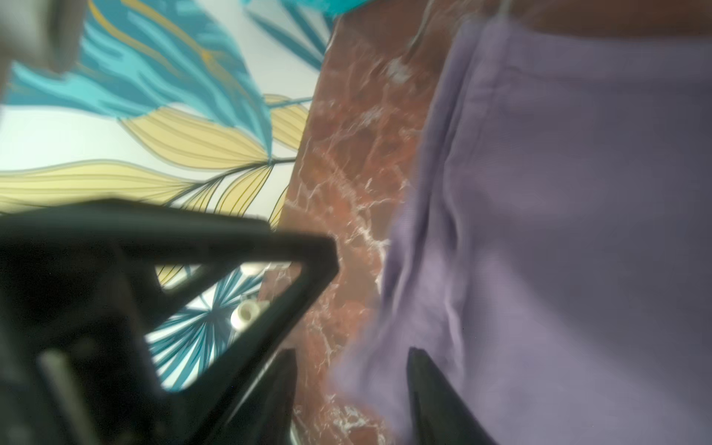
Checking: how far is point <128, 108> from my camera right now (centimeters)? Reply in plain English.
The camera is 29.0 cm from point <128, 108>.
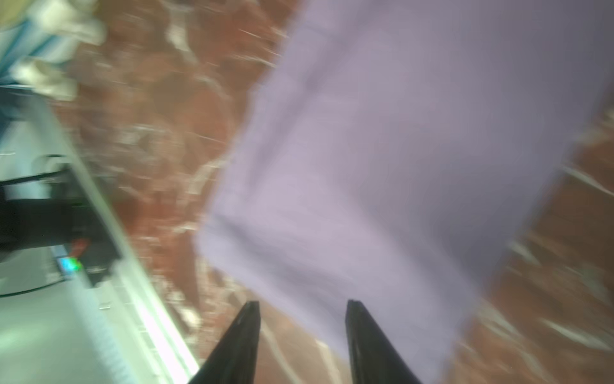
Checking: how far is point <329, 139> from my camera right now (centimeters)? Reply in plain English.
The camera is 21.1 cm from point <329, 139>.
